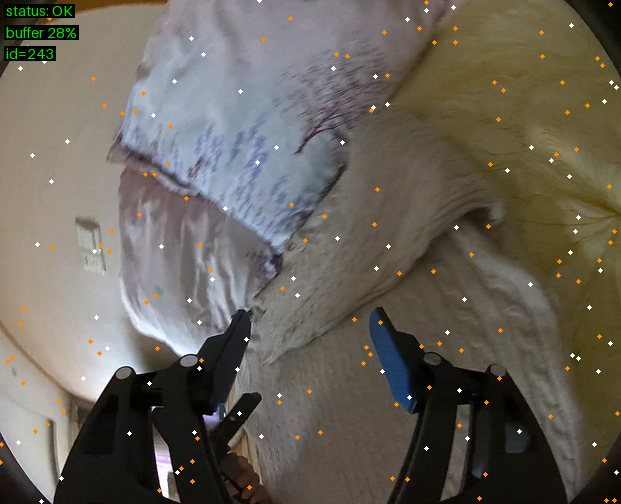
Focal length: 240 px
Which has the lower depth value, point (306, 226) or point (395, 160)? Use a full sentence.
Of point (306, 226) and point (395, 160), nearest the camera position is point (395, 160).
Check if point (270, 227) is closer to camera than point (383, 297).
No
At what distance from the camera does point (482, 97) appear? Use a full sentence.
In this image, the depth of point (482, 97) is roughly 0.116 m.
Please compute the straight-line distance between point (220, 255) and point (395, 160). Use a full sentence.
The direct distance between point (220, 255) and point (395, 160) works out to 0.308 m.
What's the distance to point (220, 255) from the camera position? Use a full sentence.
The depth of point (220, 255) is 0.381 m.
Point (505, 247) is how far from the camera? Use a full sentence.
Looking through the camera, point (505, 247) is about 0.103 m away.
